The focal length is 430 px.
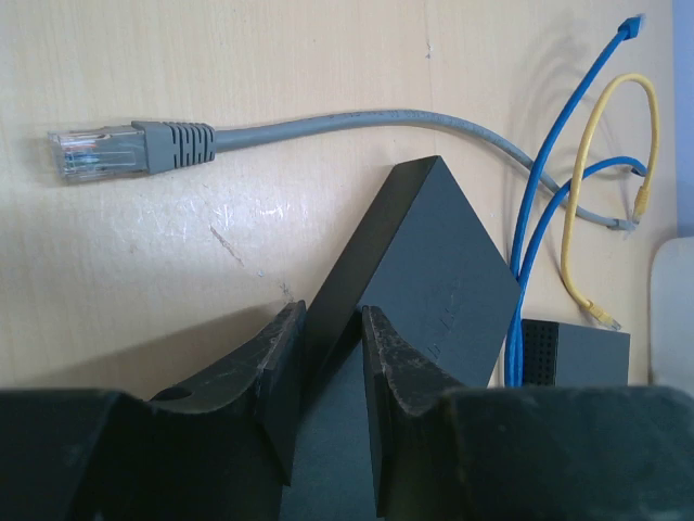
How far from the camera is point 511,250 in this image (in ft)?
0.887

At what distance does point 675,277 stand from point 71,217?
585 millimetres

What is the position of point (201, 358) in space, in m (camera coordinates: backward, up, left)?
(-0.134, -0.029, 0.047)

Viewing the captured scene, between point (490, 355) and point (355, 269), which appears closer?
point (355, 269)

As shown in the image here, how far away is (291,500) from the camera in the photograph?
13.6cm

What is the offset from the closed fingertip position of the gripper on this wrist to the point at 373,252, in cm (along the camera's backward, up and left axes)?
(-1.1, 2.2, -1.5)

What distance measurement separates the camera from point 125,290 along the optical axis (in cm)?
11.9

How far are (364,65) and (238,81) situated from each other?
64 millimetres

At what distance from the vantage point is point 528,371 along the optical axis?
272 mm

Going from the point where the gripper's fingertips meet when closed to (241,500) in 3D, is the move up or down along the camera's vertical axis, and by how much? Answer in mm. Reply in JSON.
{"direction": "down", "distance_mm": 24}

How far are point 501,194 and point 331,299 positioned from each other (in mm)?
156

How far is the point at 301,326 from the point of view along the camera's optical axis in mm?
138

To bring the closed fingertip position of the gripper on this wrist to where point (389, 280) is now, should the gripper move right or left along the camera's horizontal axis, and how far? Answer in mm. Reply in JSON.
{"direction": "right", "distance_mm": 21}

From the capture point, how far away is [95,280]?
4.48 inches

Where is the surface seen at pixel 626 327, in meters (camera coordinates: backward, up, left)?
(-0.440, -0.063, -0.290)

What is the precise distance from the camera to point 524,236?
0.264 m

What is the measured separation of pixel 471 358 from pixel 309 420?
90 mm

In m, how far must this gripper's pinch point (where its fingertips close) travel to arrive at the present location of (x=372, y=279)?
0.018

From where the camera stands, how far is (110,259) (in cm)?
11.6

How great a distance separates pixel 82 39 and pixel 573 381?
1.009 feet

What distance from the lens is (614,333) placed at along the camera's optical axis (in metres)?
0.332

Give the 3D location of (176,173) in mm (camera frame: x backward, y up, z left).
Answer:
(-128, 28, 53)

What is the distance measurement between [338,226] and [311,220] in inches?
0.55

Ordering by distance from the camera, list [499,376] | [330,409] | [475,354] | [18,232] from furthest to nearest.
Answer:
1. [499,376]
2. [475,354]
3. [330,409]
4. [18,232]

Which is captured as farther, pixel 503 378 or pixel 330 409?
pixel 503 378

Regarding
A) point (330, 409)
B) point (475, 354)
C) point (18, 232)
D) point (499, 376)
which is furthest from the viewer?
point (499, 376)

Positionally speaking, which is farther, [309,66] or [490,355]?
[490,355]
